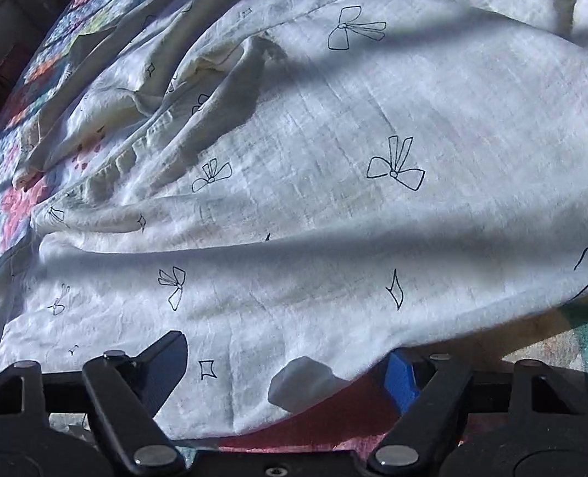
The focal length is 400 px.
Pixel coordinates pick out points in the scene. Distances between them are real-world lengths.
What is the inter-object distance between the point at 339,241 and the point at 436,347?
57 millimetres

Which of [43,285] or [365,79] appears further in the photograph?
[43,285]

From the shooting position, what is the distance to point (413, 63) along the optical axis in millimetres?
196

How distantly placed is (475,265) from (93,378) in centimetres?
12.6

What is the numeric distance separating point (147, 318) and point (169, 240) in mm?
47

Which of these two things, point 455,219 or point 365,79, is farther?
point 365,79

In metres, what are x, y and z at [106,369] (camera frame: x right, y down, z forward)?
(-0.043, 0.030, 0.084)

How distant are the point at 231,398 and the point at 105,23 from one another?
59.0 centimetres

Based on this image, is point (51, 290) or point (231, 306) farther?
point (51, 290)

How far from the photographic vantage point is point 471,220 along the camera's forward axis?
0.463 ft

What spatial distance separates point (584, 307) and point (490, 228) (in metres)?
0.046

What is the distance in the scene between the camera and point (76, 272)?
0.890ft

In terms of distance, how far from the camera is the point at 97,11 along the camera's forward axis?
58.7cm

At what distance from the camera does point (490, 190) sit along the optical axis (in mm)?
165

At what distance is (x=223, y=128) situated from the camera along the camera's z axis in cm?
25.2

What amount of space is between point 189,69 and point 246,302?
18.1 centimetres

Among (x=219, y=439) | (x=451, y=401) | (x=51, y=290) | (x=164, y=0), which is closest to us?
(x=451, y=401)

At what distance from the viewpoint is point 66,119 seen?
0.393 m

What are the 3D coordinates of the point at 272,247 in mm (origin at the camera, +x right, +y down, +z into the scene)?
(-9, 4, 180)

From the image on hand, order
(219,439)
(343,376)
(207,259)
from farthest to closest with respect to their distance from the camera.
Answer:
(207,259)
(219,439)
(343,376)

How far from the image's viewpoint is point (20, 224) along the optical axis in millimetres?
376

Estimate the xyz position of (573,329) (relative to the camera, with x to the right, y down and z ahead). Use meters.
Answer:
(0.098, 0.031, 0.116)

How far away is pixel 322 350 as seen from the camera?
0.507 feet
